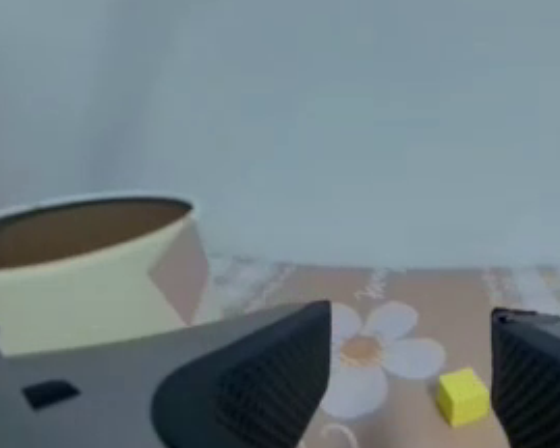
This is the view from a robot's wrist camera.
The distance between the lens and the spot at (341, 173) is 49 centimetres.
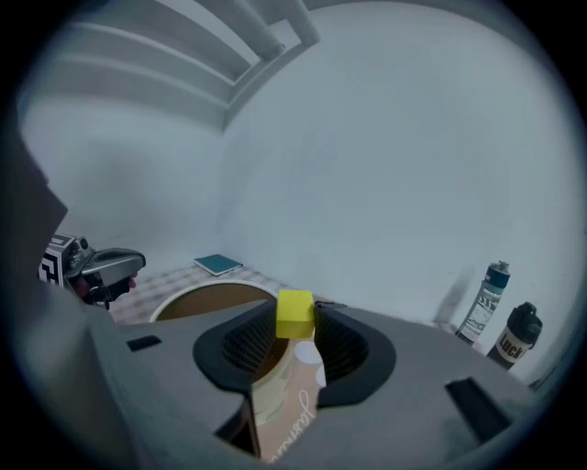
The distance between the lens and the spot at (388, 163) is 33 centimetres.
